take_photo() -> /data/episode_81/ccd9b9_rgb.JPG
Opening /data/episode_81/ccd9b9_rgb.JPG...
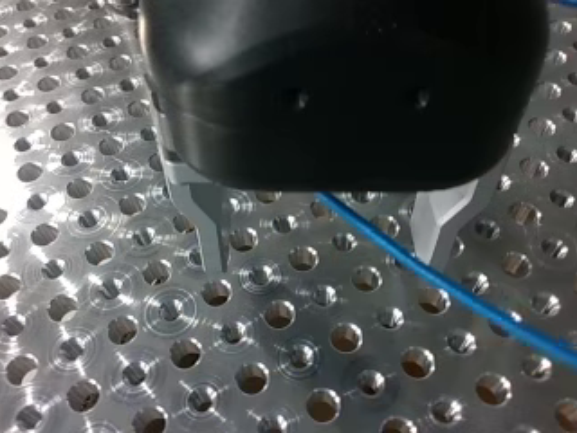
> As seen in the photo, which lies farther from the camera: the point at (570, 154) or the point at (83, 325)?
It's the point at (570, 154).
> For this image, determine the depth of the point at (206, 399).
14.8 centimeters from the camera.
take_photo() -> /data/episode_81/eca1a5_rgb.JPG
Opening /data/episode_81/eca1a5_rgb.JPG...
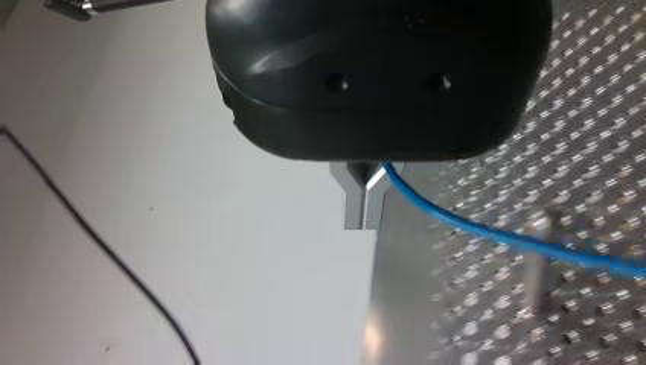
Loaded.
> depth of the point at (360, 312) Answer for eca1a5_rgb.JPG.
About 34.5 centimeters from the camera.
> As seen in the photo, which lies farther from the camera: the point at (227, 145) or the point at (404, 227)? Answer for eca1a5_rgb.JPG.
My answer is the point at (227, 145).
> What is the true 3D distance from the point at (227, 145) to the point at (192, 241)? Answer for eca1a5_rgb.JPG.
Somewhere around 10.2 centimeters.
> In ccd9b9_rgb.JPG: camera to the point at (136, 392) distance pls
Around 14.7 centimeters.
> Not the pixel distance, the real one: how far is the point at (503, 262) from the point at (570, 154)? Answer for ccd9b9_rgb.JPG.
Looks like 5.3 centimeters.
